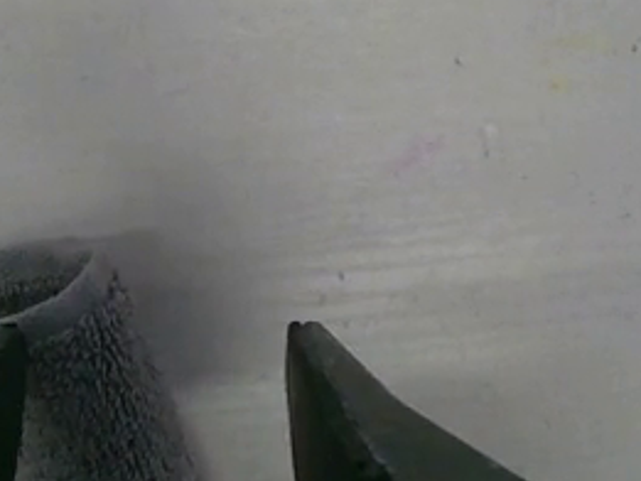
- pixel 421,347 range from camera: 7.8 inches.
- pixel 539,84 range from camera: 7.5 inches.
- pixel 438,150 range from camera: 7.5 inches.
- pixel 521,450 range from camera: 8.2 inches.
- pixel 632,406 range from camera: 8.3 inches.
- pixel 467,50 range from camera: 7.3 inches.
